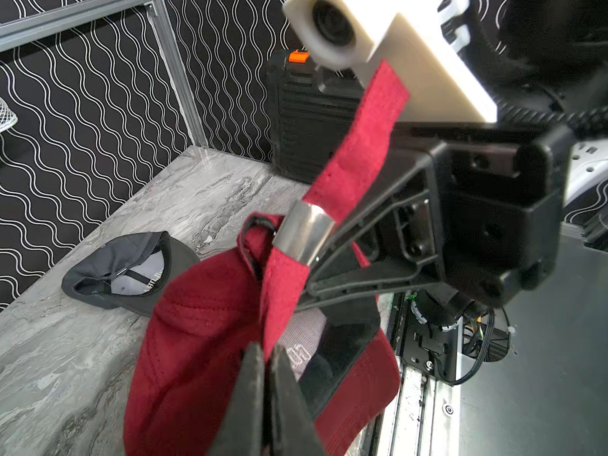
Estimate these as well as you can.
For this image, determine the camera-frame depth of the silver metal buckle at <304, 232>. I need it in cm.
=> The depth is 9.5 cm.
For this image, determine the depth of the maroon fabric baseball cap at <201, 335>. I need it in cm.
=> The depth is 12.8 cm.
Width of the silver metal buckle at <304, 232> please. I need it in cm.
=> About 1.7 cm, judging by the image.
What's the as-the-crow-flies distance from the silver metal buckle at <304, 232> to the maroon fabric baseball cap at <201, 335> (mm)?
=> Just about 77 mm.
